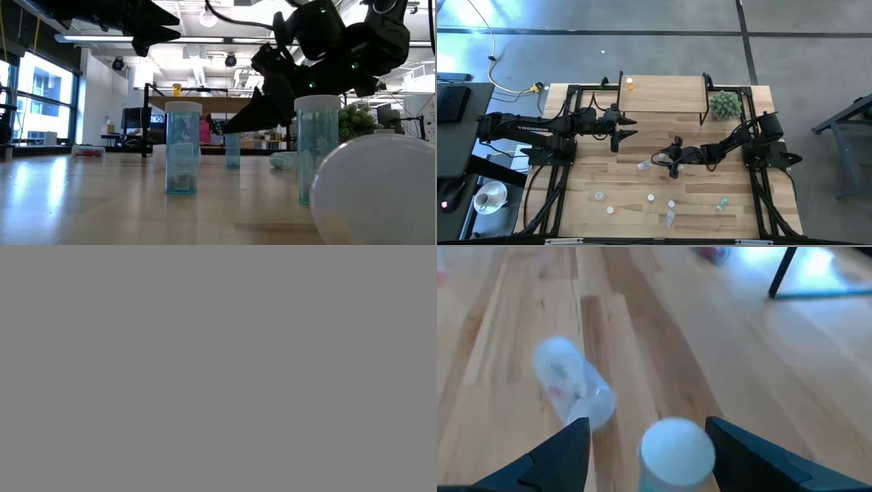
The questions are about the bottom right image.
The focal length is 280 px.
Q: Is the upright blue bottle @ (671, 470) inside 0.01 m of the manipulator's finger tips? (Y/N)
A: N
